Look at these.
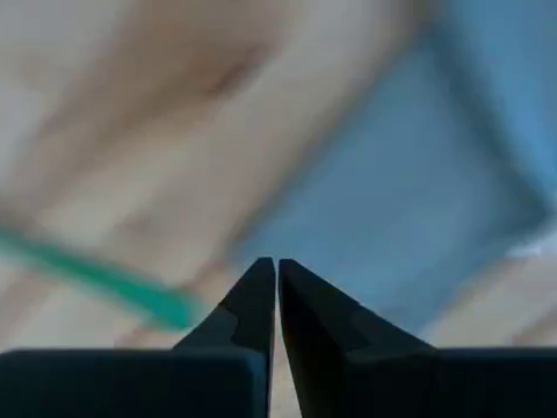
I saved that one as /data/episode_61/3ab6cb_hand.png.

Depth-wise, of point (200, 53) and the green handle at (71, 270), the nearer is point (200, 53).
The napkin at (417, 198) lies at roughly 19.5 cm from the camera.
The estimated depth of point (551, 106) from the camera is 18.9 cm.
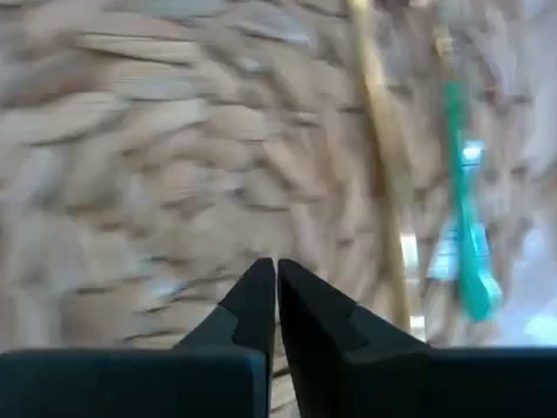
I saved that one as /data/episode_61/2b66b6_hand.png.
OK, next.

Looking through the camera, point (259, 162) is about 13.3 cm away.
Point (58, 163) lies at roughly 9.9 cm from the camera.
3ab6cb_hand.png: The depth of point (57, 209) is 14.1 cm.
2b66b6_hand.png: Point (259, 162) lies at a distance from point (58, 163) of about 6.4 cm.
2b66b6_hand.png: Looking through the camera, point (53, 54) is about 9.4 cm away.
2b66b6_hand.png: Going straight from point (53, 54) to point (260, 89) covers 6.3 cm.
